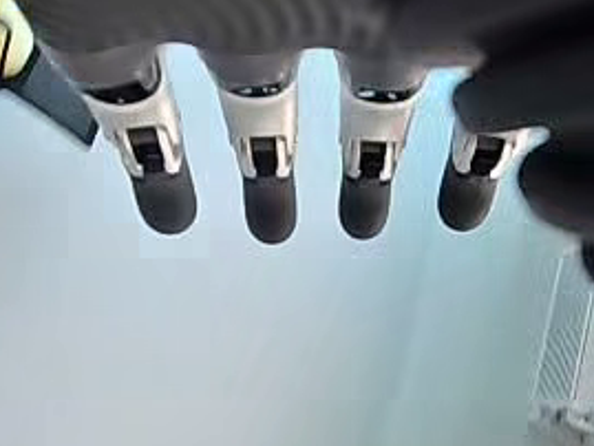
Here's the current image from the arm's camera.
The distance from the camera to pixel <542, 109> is three inches.
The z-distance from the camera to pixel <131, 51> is four inches.
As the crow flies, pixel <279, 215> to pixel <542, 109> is five inches.
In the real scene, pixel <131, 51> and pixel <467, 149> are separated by three inches, point to point.
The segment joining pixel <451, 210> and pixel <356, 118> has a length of two inches.
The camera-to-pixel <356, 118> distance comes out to six inches.
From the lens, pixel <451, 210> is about eight inches away.
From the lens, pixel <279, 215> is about eight inches away.
